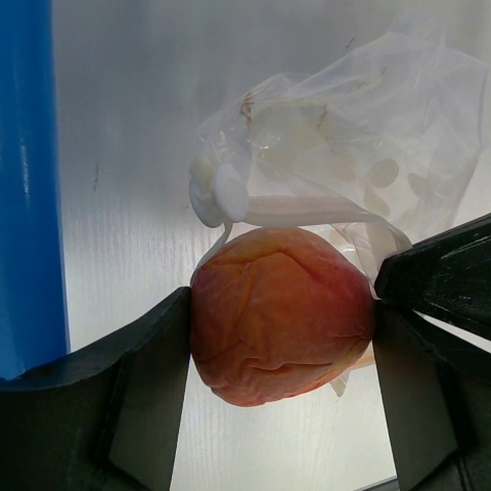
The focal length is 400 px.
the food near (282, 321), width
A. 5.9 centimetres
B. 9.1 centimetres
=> A. 5.9 centimetres
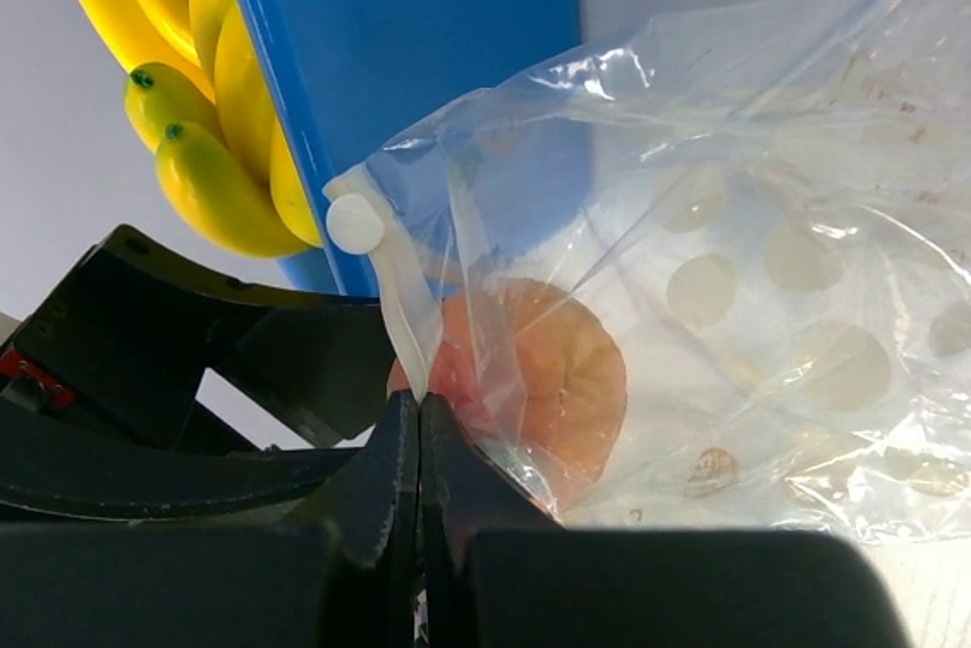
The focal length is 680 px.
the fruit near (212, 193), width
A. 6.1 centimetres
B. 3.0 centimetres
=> B. 3.0 centimetres
